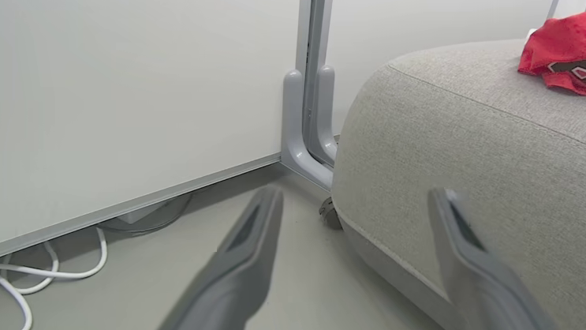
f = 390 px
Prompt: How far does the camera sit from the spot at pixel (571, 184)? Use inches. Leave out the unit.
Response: 11.0

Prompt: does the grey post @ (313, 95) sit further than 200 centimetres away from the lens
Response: No.

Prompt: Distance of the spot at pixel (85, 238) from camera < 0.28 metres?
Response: No.

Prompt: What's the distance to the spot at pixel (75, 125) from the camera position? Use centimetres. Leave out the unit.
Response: 52.8

